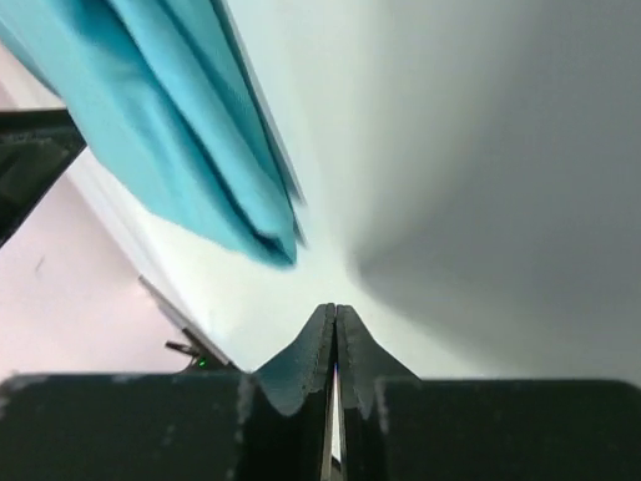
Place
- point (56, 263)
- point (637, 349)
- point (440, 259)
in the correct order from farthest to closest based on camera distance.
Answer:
1. point (56, 263)
2. point (440, 259)
3. point (637, 349)

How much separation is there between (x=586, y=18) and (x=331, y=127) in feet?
0.227

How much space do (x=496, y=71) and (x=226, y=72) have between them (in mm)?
69

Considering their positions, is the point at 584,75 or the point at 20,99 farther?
the point at 20,99

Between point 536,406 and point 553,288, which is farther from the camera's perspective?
point 553,288

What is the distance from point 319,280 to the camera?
196 mm

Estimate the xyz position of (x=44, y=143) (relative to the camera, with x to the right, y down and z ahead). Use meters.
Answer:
(-0.156, -0.054, 0.280)

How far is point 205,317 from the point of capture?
55.0 cm

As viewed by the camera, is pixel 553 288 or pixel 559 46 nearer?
pixel 559 46

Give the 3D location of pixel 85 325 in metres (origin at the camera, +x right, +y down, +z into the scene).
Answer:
(-0.422, 0.155, 0.885)

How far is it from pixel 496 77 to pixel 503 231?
0.033 m

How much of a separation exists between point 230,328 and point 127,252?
0.458 m

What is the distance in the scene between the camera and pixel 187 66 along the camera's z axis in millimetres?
116

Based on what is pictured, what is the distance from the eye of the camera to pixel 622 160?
0.072 metres

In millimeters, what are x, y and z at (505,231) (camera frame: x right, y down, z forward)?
(38, -2, 100)

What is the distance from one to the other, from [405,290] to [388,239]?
19 mm

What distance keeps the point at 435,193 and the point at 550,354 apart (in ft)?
0.152

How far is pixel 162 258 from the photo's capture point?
52.1 cm

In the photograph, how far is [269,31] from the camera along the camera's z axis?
0.119 metres

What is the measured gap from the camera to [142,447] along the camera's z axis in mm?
35

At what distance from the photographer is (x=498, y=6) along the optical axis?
7.3 centimetres

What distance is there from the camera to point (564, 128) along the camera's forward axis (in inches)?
3.01

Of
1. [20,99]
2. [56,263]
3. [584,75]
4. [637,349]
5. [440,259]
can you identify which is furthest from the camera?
[56,263]
